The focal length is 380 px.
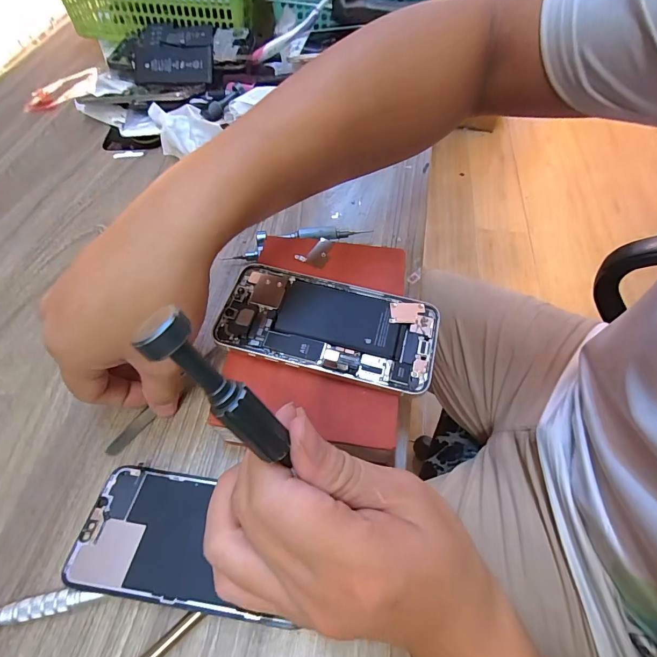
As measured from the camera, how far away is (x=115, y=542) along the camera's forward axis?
0.226m

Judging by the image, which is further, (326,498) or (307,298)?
(307,298)

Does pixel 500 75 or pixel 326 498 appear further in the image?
pixel 500 75

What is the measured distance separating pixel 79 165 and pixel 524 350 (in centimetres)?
55.9

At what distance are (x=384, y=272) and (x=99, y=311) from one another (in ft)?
0.625

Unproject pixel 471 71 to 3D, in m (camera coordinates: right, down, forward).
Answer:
(0.094, -0.168, 0.252)

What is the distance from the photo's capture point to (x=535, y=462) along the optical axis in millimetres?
387

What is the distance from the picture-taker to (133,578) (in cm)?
21.6

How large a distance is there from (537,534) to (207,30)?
2.262 ft

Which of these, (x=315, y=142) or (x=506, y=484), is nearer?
(x=315, y=142)

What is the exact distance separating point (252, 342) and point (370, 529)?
14.1 cm

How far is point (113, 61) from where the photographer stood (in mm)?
507

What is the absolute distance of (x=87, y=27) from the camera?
55.0 cm

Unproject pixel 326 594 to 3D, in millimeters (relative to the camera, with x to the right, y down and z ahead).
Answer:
(-1, 102, 146)

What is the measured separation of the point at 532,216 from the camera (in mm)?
1430

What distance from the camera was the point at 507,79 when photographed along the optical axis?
0.256 meters

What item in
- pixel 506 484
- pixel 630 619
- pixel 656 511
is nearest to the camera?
pixel 656 511

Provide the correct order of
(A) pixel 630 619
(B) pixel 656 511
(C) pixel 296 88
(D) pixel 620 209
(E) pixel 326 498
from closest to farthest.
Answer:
(E) pixel 326 498 < (C) pixel 296 88 < (B) pixel 656 511 < (A) pixel 630 619 < (D) pixel 620 209

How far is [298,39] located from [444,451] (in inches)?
22.77

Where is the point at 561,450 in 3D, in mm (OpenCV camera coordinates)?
(216, 113, 356)

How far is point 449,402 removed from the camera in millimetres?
545

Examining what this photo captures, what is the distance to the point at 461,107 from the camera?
0.270 meters

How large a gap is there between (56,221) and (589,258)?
1.563 meters
